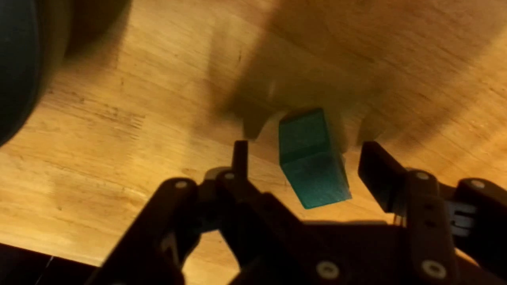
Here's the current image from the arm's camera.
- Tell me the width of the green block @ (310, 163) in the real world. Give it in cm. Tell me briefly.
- The green block @ (310, 163) is roughly 2.6 cm across.
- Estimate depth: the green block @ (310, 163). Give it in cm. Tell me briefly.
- The green block @ (310, 163) lies at roughly 14.1 cm from the camera.
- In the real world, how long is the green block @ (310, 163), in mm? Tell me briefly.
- The longest visible dimension of the green block @ (310, 163) is 50 mm.
